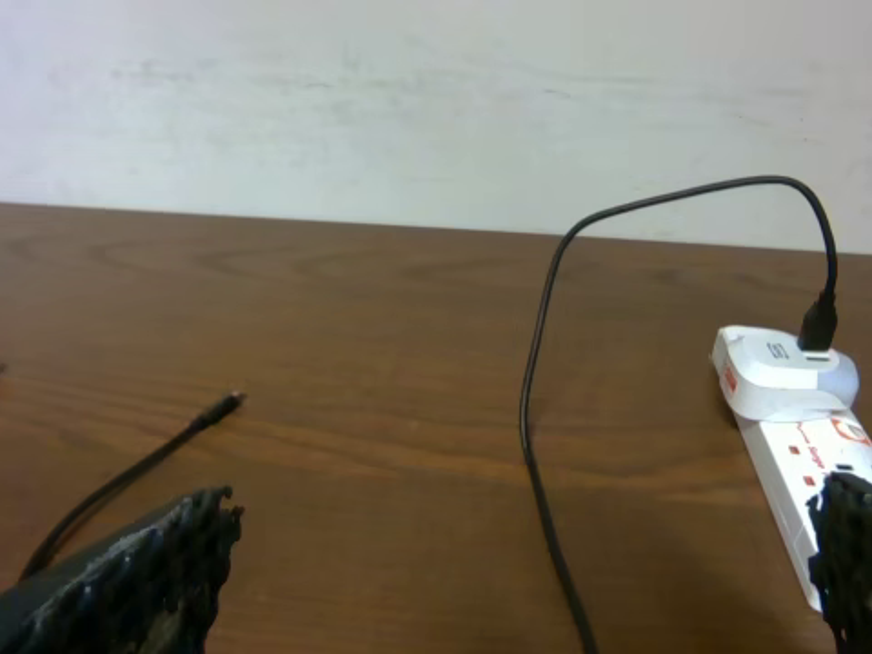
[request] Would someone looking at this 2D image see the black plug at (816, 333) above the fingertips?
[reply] Yes.
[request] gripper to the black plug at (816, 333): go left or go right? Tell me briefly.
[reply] Right for the black plug at (816, 333).
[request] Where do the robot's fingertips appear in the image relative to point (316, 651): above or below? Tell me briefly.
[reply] In the image, the robot's fingertips are above point (316, 651).
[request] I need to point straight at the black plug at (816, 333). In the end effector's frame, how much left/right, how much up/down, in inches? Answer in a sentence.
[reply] It's 7.2 in right and 3.1 in down in the gripper's frame.
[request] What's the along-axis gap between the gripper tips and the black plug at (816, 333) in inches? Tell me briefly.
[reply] Close to 9.6 in.
